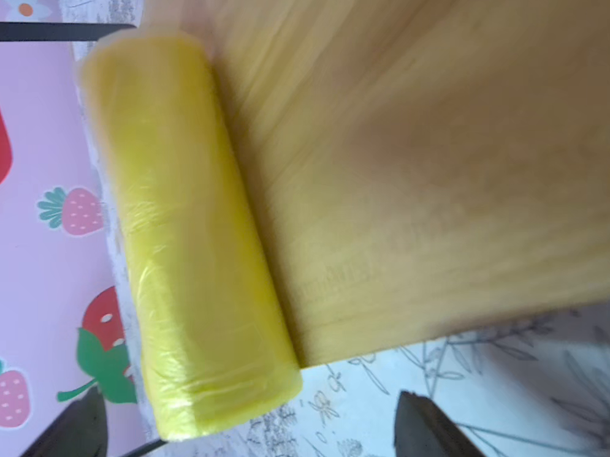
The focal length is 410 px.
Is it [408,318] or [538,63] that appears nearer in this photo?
[538,63]

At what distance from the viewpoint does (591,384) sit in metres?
0.10

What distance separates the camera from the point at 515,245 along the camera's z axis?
0.306 ft

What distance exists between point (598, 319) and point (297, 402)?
13.4 centimetres

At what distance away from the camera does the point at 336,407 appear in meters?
0.17

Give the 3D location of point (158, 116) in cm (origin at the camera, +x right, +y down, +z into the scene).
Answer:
(-5.4, -3.8, 14.2)

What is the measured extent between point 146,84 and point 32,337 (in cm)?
52.2

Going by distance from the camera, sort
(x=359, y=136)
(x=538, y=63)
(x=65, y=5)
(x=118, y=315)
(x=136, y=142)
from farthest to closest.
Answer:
(x=118, y=315) > (x=65, y=5) > (x=136, y=142) > (x=359, y=136) > (x=538, y=63)

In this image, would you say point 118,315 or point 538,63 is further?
point 118,315

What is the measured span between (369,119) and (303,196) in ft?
0.13

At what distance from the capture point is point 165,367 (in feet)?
0.46

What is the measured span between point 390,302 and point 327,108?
56 mm

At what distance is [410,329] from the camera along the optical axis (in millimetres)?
124

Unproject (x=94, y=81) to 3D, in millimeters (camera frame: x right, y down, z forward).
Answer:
(-78, -51, 140)

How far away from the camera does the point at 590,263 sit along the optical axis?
3.33 inches

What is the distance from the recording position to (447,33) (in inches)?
3.65

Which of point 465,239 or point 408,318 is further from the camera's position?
point 408,318

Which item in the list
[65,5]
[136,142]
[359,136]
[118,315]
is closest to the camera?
[359,136]

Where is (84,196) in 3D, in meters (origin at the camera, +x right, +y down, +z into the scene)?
(-0.323, -0.043, 0.561)

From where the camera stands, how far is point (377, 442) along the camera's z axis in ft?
0.51

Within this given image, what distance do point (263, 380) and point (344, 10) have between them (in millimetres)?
112

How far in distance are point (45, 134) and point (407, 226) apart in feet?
1.93

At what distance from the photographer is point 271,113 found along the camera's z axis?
149 mm
